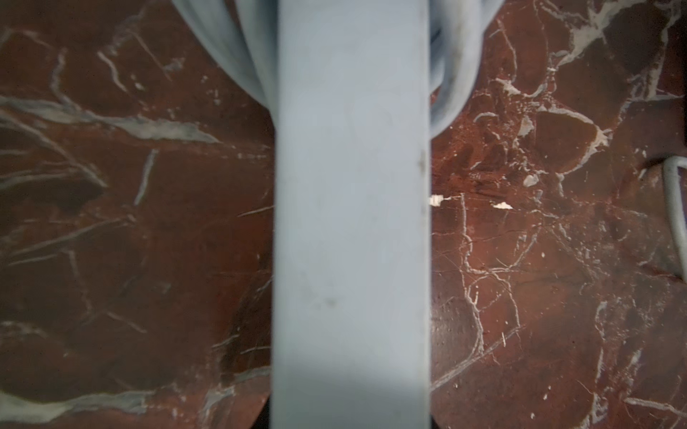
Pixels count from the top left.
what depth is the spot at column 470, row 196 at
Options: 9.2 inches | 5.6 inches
5.6 inches
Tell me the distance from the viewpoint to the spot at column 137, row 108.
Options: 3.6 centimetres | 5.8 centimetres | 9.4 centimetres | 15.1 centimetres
9.4 centimetres
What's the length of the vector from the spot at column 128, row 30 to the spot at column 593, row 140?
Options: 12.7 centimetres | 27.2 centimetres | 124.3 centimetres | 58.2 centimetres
27.2 centimetres
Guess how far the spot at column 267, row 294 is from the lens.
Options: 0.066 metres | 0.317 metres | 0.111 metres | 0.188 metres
0.111 metres
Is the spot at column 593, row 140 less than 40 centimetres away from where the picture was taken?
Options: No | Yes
Yes
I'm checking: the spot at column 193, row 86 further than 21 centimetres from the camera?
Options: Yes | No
No
